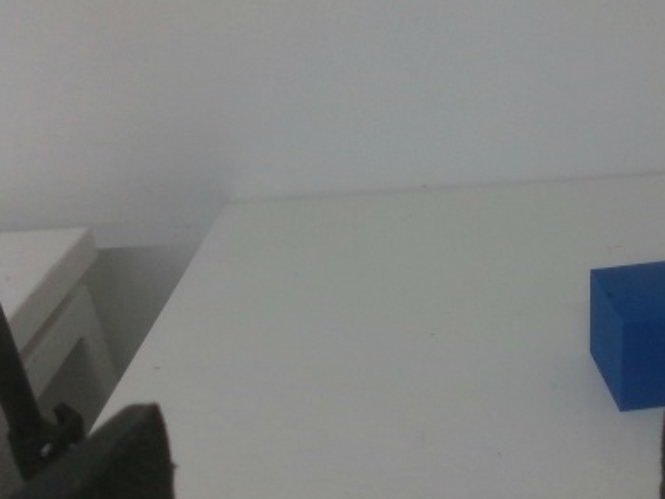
Q: Estimate the camera's range to the blue cube at (660, 335). Use cm.
A: Approx. 35.5 cm
Q: Camera-wise, the spot at (576, 127) or the spot at (656, 392), which is closer?
A: The spot at (656, 392)
Q: the spot at (566, 489) vs the spot at (443, 234), which is further away
A: The spot at (443, 234)
